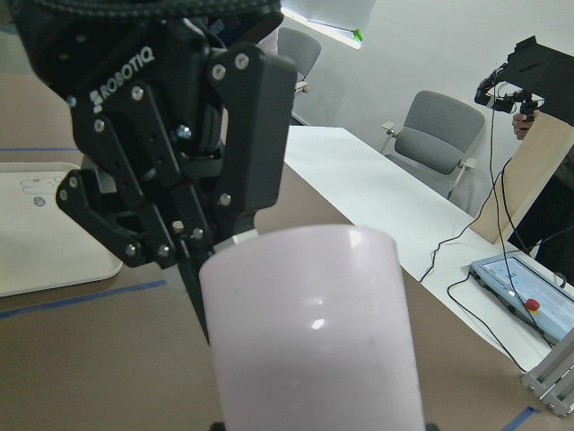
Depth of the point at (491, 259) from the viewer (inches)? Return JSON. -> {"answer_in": 44.4}
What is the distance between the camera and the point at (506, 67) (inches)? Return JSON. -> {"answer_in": 47.1}
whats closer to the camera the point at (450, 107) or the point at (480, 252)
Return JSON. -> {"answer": "point at (480, 252)"}
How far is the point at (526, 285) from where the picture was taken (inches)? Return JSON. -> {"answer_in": 42.3}
